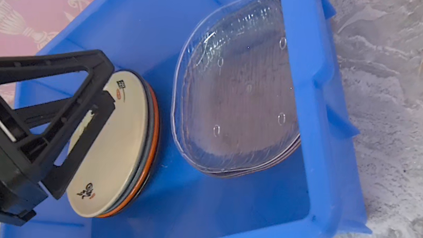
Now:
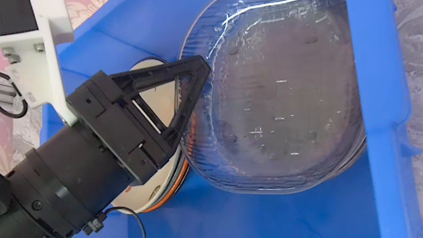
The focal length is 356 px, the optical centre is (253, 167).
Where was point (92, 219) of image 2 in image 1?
moved
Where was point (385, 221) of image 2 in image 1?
[310, 163]
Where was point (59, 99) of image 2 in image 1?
moved
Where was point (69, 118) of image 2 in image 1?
moved
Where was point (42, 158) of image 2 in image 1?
moved
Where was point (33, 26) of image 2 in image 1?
moved
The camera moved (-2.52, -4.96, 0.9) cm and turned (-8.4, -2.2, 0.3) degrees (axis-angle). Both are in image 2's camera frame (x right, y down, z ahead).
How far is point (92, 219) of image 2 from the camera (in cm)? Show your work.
Same point in image 1: it moved, so can't triangulate
Estimated depth ≈ 23.8 cm
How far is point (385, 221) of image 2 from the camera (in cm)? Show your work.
Same point in image 1: (310, 163)
Lens distortion: small
Corrected for the turn = (310, 163) rotated by (8.4, 2.2, -0.3) degrees = (325, 110)
Disparity in y = 110 - 221 = -111 px
Pixels from centre = 110 - 167 = -57 px
Depth = (focal length * move down - pixels from centre * move ahead) / disparity = (356 * (-4.96) - (-57) * 0.9) / (-111) = (-1765.76 - (-51.3)) / (-111) = -1714.46 / (-111) = 15.4 cm
